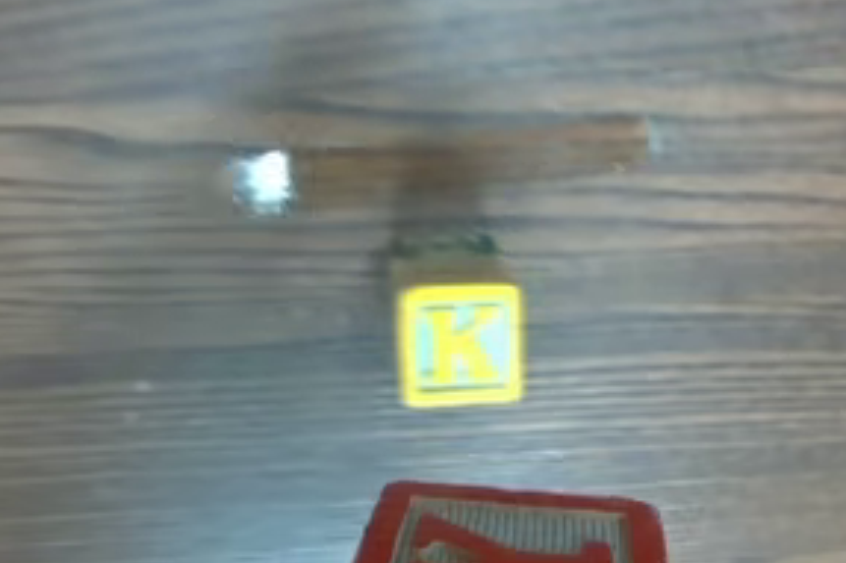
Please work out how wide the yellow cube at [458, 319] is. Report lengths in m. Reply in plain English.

The span of the yellow cube at [458, 319] from edge to edge is 0.030 meters.

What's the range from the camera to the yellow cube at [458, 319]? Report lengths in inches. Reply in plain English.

Relative to the camera, the yellow cube at [458, 319] sits at a depth of 9.1 inches.

